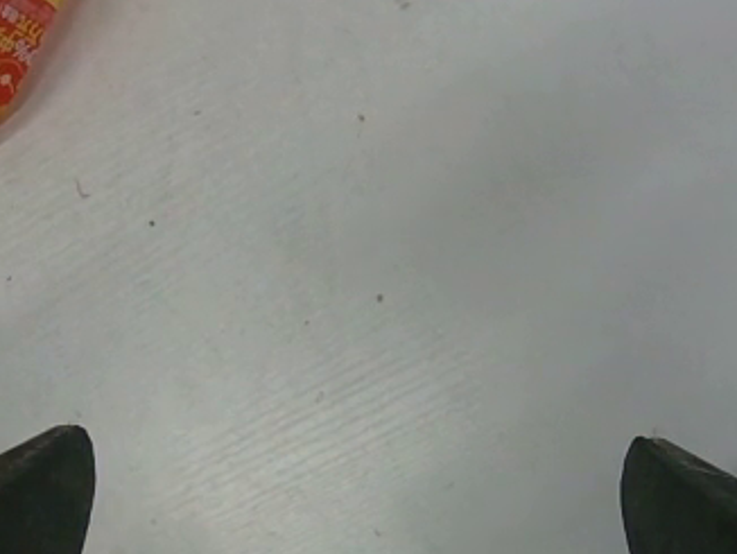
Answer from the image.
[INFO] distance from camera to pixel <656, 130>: 0.311 meters.
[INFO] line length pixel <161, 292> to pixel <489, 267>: 0.121 meters.
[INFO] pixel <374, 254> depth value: 0.320 meters.
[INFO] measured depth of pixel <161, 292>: 0.332 meters.
